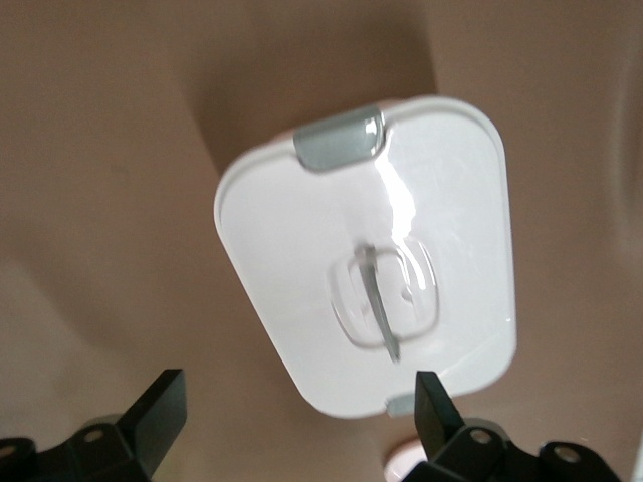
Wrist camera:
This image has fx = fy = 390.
Does the spot at pixel (x=133, y=435) lie farther from the camera than the box @ (x=372, y=252)?
1) No
2) Yes
=> 1) No
Please estimate how far the box @ (x=372, y=252) lies from the spot at pixel (x=310, y=232).
1) 87mm
2) 56mm
=> 2) 56mm
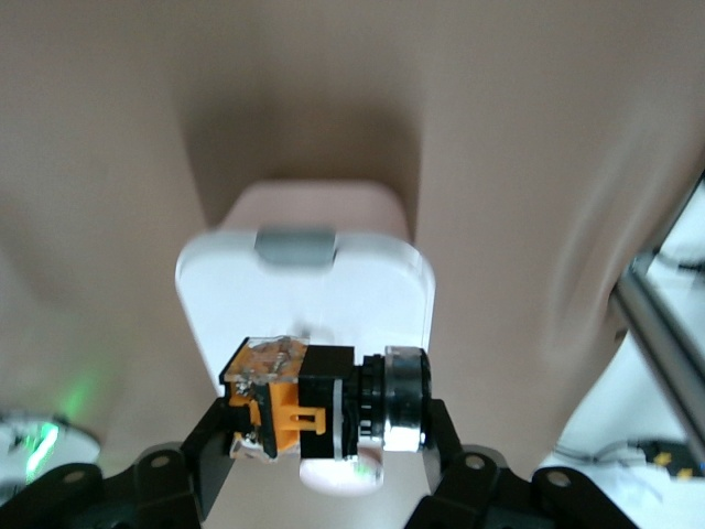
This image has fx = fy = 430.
Does the spot at pixel (x=305, y=181) lie farther from the camera than the orange switch @ (x=321, y=399)?
1) No
2) Yes
=> 2) Yes
Please estimate how far the orange switch @ (x=321, y=399) lies from the spot at pixel (x=410, y=117).
1) 672mm
2) 365mm
=> 2) 365mm
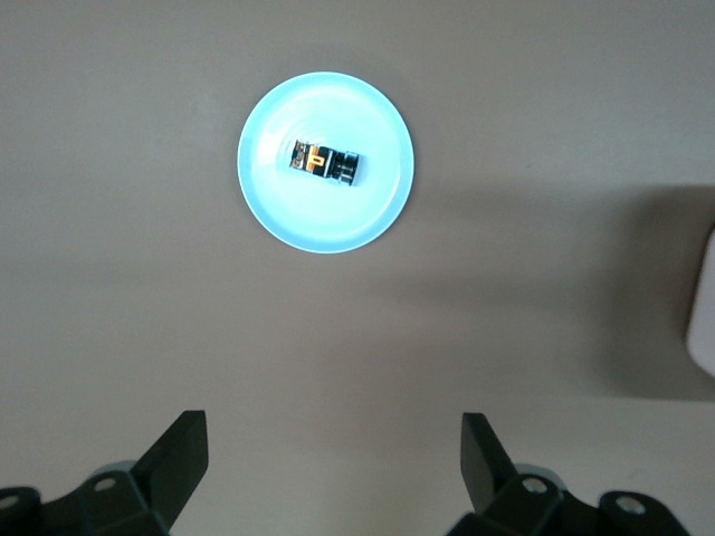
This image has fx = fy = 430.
Please estimate how far the blue plate @ (x=379, y=213) lies from the spot at pixel (x=205, y=269).
1) 211mm
2) 145mm
=> 1) 211mm
